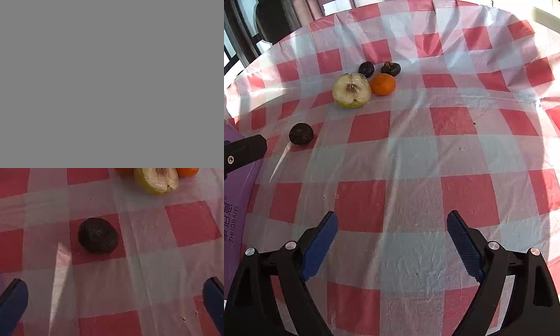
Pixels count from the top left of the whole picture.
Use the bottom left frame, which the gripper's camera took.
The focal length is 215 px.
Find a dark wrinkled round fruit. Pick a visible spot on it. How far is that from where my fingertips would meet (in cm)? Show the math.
Where the fingertips would meet: at (115, 276), depth ≈ 13.1 cm
Dark wrinkled round fruit: at (98, 234), depth ≈ 20.1 cm
Forward = object depth - fingertip depth = 20.1 - 13.1 = 7.0 cm
Right of the fingertips ≈ -1.7 cm
Down from the fingertips ≈ -2.2 cm
Straight-line distance = √(forward² + right² + down²) = √(7.0² + (-1.7)² + (-2.2)²) = 7.5 cm
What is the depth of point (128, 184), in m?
0.265
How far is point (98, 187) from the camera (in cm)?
26.4
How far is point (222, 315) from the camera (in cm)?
8.3
